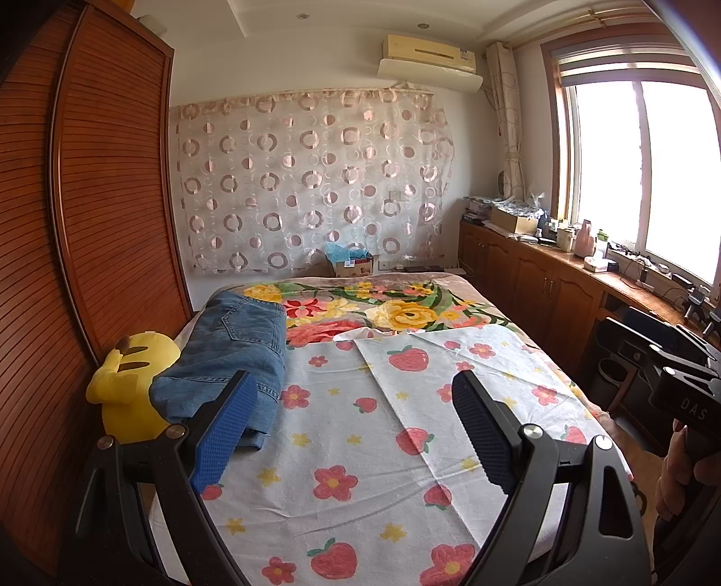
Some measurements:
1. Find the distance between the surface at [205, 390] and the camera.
About 30.3 centimeters.
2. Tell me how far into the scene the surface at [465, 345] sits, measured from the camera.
About 55.3 centimeters.
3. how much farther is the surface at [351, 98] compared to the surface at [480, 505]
About 149.9 centimeters.
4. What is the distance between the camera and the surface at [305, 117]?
About 176.5 centimeters.
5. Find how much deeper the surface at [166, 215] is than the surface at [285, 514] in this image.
About 79.3 centimeters.
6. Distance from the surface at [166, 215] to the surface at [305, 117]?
About 133.9 centimeters.
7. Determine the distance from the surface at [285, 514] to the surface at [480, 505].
About 23.0 centimeters.
